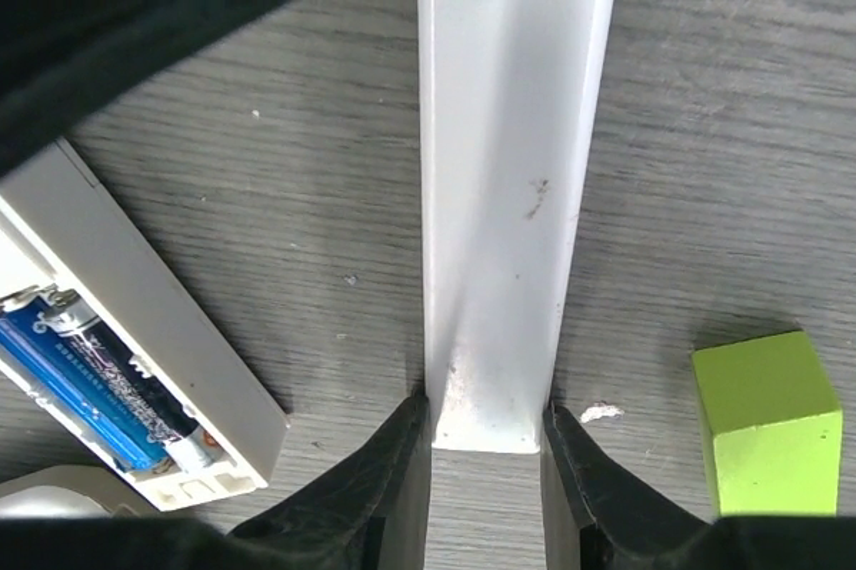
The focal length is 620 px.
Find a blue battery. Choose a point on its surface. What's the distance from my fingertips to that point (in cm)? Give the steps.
Where the fingertips would meet: pixel (488, 415), depth ≈ 14.9 cm
Blue battery: pixel (15, 327), depth ≈ 10.7 cm
Forward = object depth - fingertip depth = 10.7 - 14.9 = -4.2 cm
Right of the fingertips ≈ -8.2 cm
Down from the fingertips ≈ -2.0 cm
Distance = √(forward² + right² + down²) = √((-4.2)² + (-8.2)² + (-2.0)²) = 9.4 cm
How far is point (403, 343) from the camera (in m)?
0.14
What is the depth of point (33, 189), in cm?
9.8
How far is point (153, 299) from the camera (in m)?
0.12
